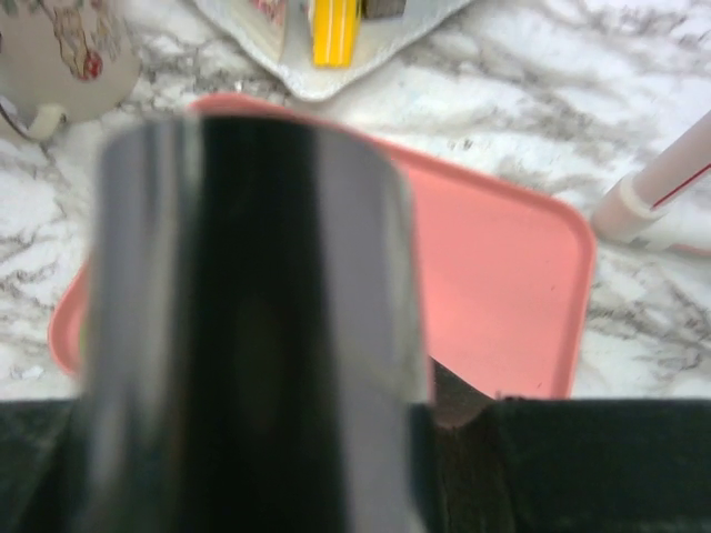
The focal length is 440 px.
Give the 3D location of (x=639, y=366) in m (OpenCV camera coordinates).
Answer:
(0.179, 0.062, 0.275)

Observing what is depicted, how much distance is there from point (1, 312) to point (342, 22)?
31.2 cm

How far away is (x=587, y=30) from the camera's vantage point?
38.0 cm

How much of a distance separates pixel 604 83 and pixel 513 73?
0.08 m

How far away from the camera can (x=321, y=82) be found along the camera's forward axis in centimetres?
33.8

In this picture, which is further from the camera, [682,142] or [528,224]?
[528,224]

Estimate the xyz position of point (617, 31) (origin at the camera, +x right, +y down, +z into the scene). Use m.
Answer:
(0.228, -0.211, 0.380)

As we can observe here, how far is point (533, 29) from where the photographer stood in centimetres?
37.8

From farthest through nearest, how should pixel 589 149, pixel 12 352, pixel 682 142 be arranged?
1. pixel 589 149
2. pixel 12 352
3. pixel 682 142

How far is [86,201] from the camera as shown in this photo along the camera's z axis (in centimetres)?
30.3

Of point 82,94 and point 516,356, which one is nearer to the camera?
point 516,356

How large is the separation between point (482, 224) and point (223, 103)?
213 millimetres

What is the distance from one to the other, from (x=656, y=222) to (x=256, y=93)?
0.30 metres

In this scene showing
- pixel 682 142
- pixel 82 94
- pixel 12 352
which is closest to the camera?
pixel 682 142

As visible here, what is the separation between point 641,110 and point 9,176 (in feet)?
1.59

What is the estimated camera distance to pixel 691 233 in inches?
11.04

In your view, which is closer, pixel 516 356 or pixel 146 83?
pixel 516 356

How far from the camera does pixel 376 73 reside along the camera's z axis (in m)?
0.35

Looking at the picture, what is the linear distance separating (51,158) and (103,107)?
0.175ft

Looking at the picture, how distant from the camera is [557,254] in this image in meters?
0.30

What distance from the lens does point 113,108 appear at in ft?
1.09

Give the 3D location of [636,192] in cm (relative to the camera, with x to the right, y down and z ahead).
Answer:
(16.7, -4.7, 26.0)

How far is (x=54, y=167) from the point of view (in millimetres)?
312
